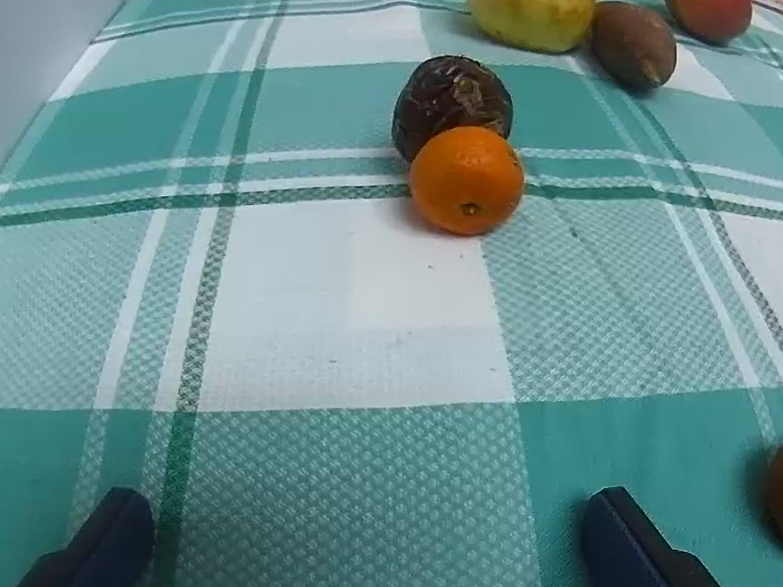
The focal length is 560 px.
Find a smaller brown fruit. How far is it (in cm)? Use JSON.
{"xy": [631, 39], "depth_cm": 20.6}
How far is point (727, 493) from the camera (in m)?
0.110
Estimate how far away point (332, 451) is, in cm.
12.3
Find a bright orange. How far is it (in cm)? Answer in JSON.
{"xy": [467, 177], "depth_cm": 14.4}
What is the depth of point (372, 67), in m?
0.230
